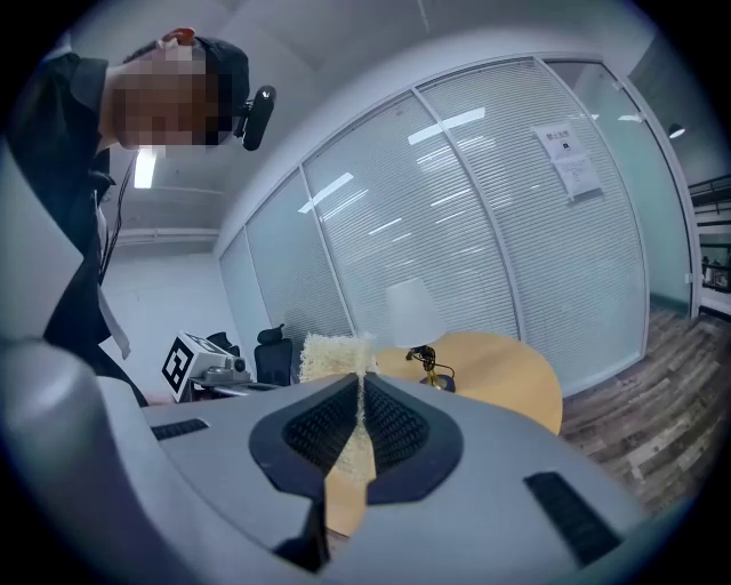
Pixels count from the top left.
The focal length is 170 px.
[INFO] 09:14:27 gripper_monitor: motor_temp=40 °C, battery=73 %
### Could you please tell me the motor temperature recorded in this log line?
40 °C

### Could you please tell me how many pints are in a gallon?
There are 8 pints in a gallon.

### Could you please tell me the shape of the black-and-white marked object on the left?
Roughly a cube

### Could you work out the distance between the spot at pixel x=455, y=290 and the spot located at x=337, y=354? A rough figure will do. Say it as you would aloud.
nine hundred ninety-two millimetres

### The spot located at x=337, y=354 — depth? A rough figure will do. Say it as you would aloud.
one hundred nineteen millimetres

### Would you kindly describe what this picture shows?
A gripper holds a pale, fluffy-textured item in an office-like room with glass partitions, while a person with a blurred face stands on the left.

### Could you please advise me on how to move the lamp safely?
Hold it by its base or stem rather than the shade, and mind the cable.

